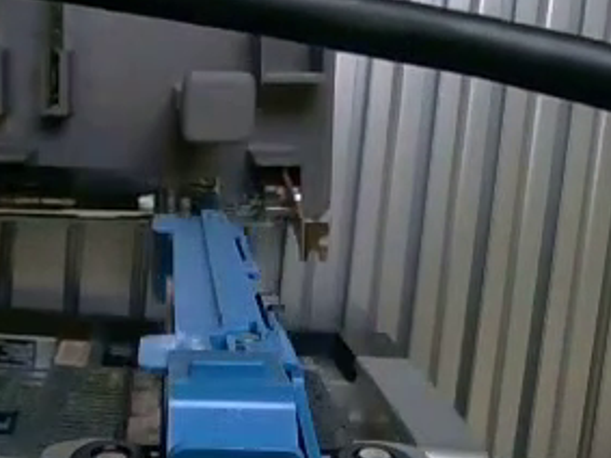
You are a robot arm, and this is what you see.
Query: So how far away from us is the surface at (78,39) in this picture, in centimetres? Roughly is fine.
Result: 46
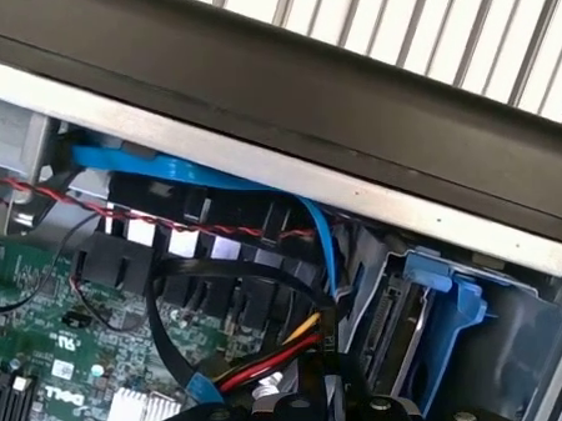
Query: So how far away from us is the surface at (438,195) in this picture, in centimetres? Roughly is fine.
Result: 16
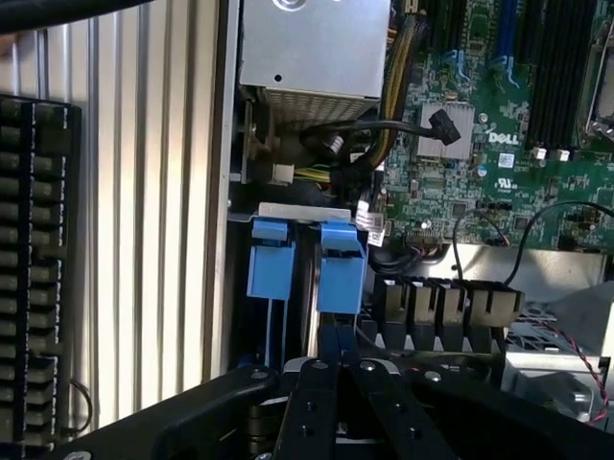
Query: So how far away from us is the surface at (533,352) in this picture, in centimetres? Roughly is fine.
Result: 27
